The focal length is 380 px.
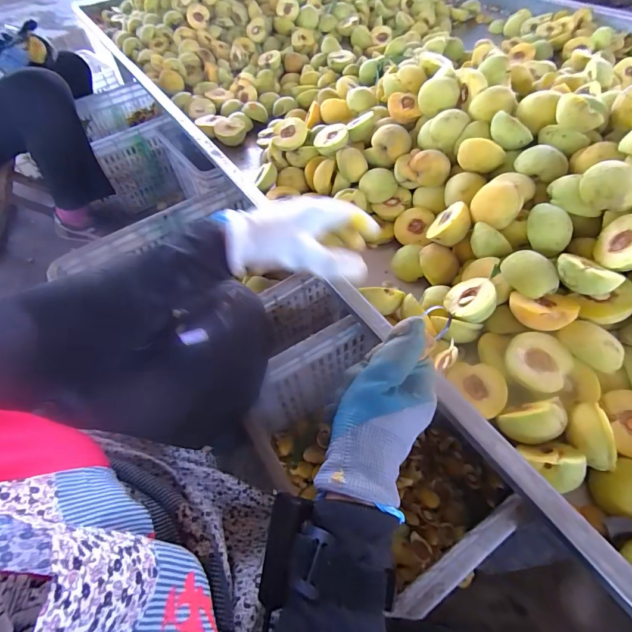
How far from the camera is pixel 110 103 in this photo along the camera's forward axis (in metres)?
1.289

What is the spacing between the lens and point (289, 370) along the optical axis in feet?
2.085

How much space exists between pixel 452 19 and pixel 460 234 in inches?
40.78

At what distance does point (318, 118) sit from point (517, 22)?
2.469 feet

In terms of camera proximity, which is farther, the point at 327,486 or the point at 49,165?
the point at 49,165

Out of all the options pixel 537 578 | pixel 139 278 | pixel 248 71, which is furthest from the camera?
pixel 248 71

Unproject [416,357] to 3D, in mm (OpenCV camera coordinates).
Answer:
(75, 29, 288)

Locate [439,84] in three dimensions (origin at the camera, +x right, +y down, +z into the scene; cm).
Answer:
(18.6, -35.0, 54.1)

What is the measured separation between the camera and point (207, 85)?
33.15 inches

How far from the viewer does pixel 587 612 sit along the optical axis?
61.9 cm

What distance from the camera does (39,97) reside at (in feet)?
2.854

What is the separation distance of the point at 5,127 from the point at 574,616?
4.943 feet

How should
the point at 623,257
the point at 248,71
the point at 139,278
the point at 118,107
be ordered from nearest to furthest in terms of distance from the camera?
the point at 139,278
the point at 623,257
the point at 248,71
the point at 118,107

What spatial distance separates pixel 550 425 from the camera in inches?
13.68

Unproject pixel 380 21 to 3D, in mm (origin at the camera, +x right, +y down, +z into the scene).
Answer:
(190, -870, 1039)

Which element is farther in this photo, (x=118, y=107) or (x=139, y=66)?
(x=118, y=107)

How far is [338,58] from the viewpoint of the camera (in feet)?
2.827

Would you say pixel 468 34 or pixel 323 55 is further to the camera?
pixel 468 34

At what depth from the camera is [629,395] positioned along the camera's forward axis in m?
0.376

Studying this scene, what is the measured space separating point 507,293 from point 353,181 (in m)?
0.302

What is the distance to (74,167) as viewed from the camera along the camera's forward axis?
0.997 meters

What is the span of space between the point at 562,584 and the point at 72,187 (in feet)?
4.524

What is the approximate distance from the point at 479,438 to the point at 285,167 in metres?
0.516
